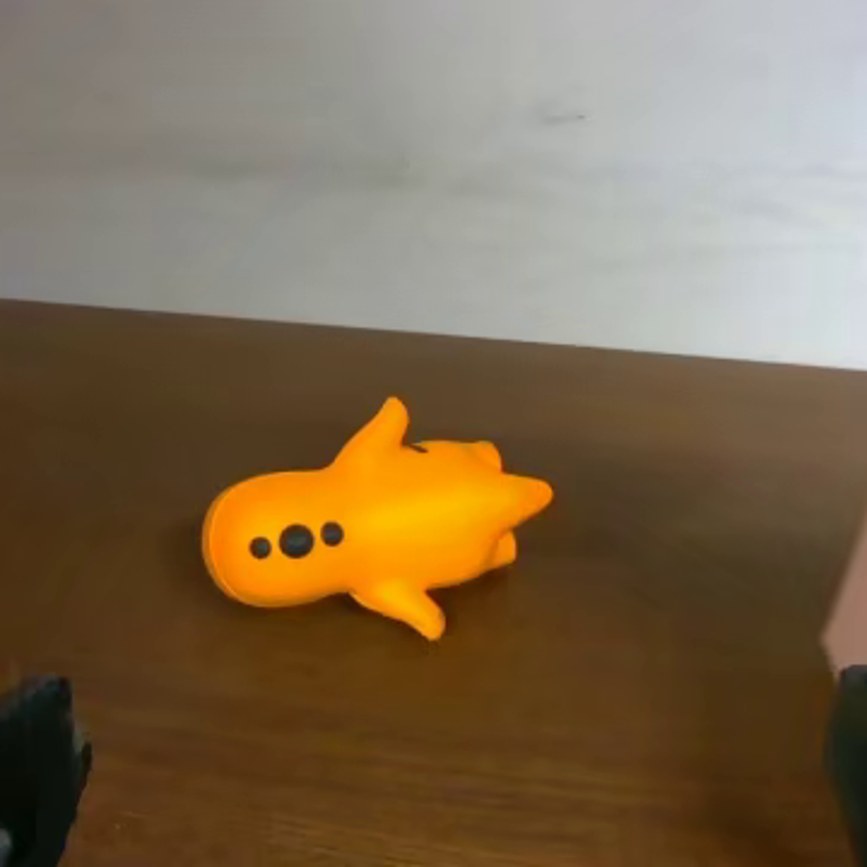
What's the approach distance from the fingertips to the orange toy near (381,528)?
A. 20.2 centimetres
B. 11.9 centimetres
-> A.
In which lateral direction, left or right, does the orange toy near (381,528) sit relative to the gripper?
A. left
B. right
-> A.
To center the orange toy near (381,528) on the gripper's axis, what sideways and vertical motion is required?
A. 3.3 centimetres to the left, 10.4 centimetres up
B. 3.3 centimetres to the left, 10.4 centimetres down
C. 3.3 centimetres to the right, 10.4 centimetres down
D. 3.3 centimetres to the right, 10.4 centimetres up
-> B.
